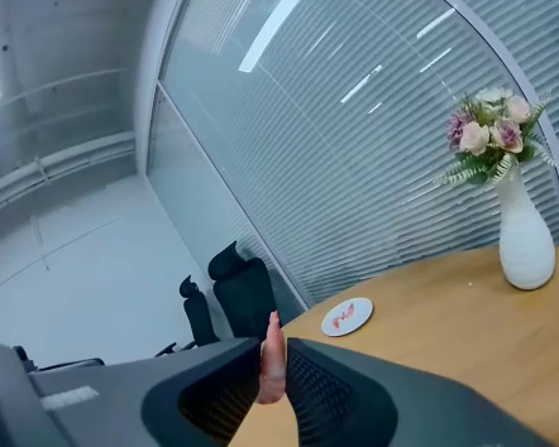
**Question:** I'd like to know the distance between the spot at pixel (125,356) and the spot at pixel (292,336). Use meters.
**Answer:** 1.743 meters

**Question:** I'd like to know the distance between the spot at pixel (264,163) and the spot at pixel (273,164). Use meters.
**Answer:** 0.046 meters

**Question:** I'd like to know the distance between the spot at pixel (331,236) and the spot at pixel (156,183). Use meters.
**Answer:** 1.784 meters

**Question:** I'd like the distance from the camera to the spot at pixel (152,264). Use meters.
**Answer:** 1.630 meters

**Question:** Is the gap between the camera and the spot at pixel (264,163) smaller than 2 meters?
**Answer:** yes

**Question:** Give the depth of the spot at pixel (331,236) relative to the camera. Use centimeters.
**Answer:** 73.6 centimeters

